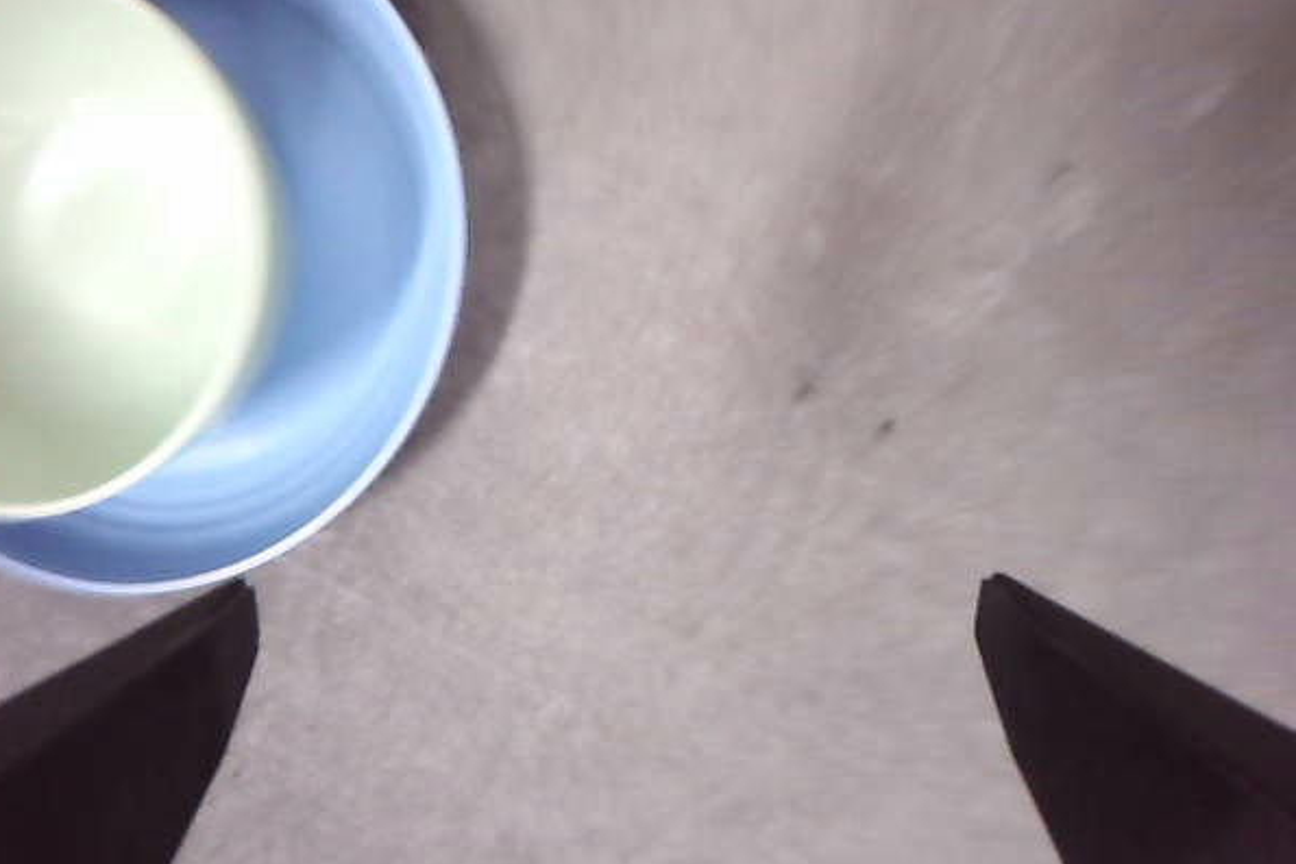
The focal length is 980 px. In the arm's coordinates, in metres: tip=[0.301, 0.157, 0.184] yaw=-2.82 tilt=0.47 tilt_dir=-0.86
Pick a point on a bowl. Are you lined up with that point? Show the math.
Bowl: at (66, 223)
Where the gripper would land: (720, 513)
Gap right in the picture ≈ -0.192 m
Gap up in the picture ≈ 0.082 m
Picture right, in the arm's axes = (cos(yaw), sin(yaw)) = (cos(-2.82), sin(-2.82)) = (-0.949, -0.316)
Picture up, in the arm's axes = (-sin(yaw), cos(yaw)) = (0.316, -0.949)
Move = gap right × picture right + gap up × picture up = -0.192 × (-0.949, -0.316) + 0.082 × (0.316, -0.949) = (0.208, -0.017) m
Goal = tip + move = (0.301, 0.157) + (0.208, -0.017) = (0.509, 0.140) m
Distance to move = √(0.208² + (-0.017)²) = 0.209 m
Lined up (within 0.02 m)? 0.209 ≥ 0.02, so no
